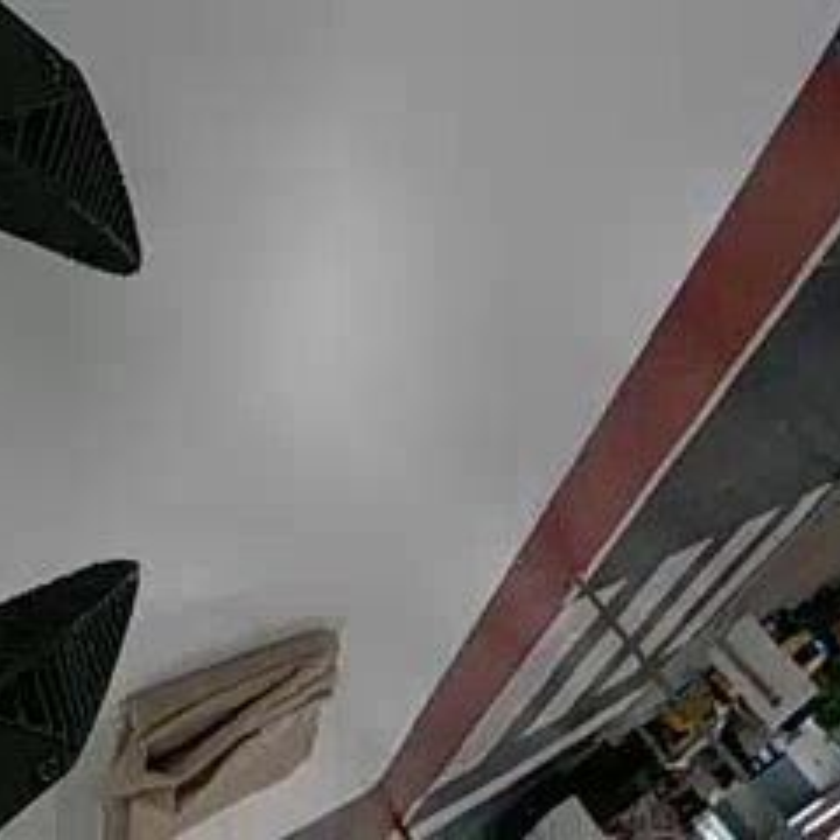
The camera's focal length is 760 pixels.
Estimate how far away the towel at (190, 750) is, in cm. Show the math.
True size: about 17.4 cm
Edges: (111, 782), (326, 697)
Apparent size = sqrt((326 - 111)^2 + (782 - 697)^2) = 231 px
Depth = focal length * true size / apparent size = 760 * 17.4 / 231 = 57.2 cm
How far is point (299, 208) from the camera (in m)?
0.33
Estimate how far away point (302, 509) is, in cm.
49.2
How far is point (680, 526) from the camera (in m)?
4.19
